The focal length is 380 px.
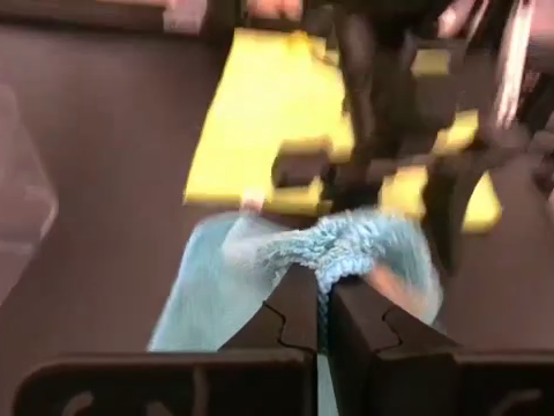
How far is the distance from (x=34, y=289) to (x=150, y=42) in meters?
0.354

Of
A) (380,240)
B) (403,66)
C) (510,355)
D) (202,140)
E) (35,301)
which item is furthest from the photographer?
(202,140)

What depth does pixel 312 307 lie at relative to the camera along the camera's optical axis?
0.073 metres

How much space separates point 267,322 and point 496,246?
0.339 m

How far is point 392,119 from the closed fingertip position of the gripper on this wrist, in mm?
174

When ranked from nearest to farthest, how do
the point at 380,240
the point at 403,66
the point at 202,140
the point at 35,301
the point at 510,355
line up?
the point at 510,355 < the point at 380,240 < the point at 403,66 < the point at 35,301 < the point at 202,140

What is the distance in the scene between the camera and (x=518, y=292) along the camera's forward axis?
1.020ft

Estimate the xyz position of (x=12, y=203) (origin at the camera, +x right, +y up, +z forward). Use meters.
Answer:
(-0.238, 0.004, 0.337)

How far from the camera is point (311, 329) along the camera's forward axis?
6.5cm

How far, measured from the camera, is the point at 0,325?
274 mm

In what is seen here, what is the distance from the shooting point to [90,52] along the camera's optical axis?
1.580 ft

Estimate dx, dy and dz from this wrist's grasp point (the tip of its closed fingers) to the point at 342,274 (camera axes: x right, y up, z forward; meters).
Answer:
(0.004, 0.004, -0.019)

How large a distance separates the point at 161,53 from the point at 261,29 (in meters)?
0.143

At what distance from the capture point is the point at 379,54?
0.845 feet

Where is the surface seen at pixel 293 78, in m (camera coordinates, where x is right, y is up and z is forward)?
(0.021, 0.162, 0.468)

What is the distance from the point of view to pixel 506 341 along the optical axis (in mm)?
286

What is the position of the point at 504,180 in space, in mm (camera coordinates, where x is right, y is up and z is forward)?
(240, 29, 386)

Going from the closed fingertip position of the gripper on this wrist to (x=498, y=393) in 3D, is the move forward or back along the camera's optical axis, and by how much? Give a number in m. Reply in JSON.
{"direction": "back", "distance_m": 0.074}

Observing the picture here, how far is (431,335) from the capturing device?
2.44 inches

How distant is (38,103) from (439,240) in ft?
1.432

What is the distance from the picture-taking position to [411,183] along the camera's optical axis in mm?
371

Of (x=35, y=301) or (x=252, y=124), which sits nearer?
(x=35, y=301)

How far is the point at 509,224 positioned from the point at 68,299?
39.3cm

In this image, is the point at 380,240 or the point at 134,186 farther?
the point at 134,186

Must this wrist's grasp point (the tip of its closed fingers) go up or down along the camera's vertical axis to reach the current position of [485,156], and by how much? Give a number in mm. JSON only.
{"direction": "up", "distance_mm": 56}

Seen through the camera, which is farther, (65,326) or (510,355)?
(65,326)

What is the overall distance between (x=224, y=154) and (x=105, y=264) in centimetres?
15.4
